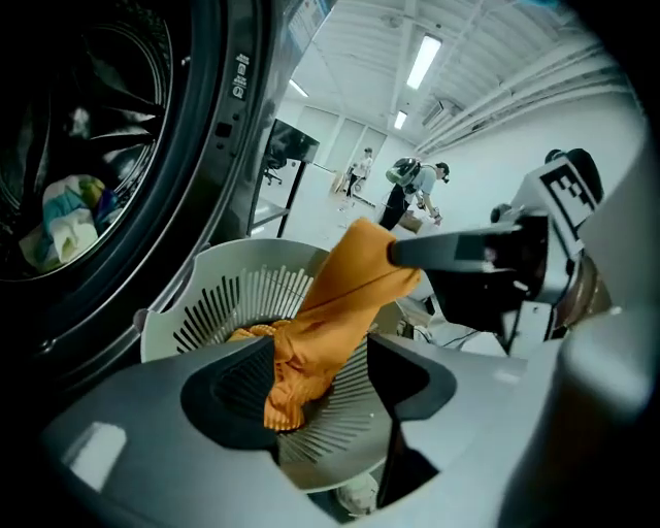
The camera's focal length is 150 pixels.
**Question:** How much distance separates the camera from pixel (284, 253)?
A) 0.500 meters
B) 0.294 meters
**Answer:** B) 0.294 meters

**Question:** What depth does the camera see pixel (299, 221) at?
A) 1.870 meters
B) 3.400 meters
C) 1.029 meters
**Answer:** A) 1.870 meters

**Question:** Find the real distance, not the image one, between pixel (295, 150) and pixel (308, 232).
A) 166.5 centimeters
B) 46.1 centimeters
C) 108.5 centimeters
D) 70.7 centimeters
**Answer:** C) 108.5 centimeters

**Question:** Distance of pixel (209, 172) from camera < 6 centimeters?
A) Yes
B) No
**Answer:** B) No

